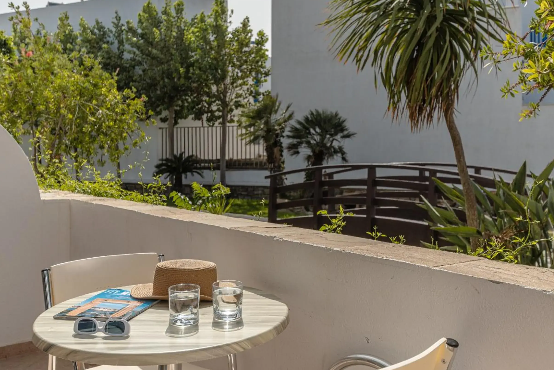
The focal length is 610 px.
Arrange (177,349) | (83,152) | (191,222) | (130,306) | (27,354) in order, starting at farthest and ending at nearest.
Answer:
(83,152), (27,354), (191,222), (130,306), (177,349)

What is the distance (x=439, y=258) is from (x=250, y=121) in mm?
14596

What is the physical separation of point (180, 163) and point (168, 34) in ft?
13.7

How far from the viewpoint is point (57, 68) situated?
7.22m

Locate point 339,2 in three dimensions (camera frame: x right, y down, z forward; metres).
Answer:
(0.44, -1.29, 4.27)

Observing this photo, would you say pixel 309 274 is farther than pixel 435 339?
Yes

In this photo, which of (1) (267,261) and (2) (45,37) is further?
(2) (45,37)

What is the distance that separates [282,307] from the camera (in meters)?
2.09

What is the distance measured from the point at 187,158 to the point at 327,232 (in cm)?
1580

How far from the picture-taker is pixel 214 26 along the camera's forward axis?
1918cm

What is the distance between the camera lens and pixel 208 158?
19.3 m

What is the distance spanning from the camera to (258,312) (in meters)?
2.04

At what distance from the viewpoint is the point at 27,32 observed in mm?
7572

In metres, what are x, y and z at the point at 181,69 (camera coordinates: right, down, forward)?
(-2.96, -3.56, 18.85)

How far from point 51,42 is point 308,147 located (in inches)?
290

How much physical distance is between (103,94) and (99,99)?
0.08 m

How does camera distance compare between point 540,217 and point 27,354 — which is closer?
point 540,217

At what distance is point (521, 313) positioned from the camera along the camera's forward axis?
62.5 inches

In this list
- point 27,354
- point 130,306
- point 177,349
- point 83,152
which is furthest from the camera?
point 83,152

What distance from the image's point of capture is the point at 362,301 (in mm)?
2050

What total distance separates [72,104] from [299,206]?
303 centimetres

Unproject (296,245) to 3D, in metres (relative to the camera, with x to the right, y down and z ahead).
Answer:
(0.07, 0.23, 2.32)

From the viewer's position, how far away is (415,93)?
4183 millimetres
